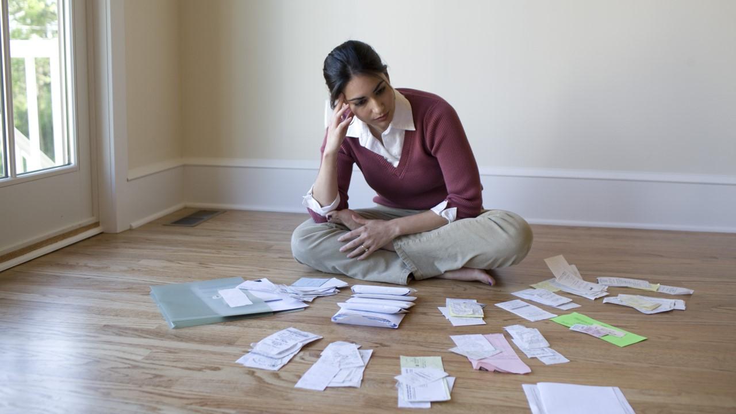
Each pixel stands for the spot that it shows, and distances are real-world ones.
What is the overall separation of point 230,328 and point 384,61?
210 centimetres

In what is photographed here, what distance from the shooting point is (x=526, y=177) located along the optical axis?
142 inches

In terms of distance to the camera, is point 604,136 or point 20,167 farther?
point 604,136

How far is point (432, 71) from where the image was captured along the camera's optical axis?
11.9 ft

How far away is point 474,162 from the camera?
2365 mm

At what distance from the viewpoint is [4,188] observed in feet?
8.44

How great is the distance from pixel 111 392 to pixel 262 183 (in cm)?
236

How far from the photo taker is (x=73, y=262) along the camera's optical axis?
2.67 m

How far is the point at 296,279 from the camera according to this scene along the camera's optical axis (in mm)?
2518

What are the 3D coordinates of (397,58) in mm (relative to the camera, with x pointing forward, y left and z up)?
(3648, -164, 818)

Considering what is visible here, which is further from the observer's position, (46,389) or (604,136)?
(604,136)

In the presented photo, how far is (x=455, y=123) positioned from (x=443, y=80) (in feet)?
4.30

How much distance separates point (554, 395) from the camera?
1.56 metres

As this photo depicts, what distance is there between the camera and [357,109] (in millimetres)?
2217

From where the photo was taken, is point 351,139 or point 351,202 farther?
point 351,202

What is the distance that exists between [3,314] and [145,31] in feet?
6.02

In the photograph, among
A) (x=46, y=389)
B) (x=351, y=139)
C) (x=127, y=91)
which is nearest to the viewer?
(x=46, y=389)

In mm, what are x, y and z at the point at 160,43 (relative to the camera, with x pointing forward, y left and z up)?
(3590, 1130, 886)

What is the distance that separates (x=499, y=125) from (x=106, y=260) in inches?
83.2

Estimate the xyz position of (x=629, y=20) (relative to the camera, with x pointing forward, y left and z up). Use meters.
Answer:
(3.43, -1.36, 0.97)

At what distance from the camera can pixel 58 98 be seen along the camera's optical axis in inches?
115

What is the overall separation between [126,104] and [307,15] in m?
1.10

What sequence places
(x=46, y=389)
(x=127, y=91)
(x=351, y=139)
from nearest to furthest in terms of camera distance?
1. (x=46, y=389)
2. (x=351, y=139)
3. (x=127, y=91)
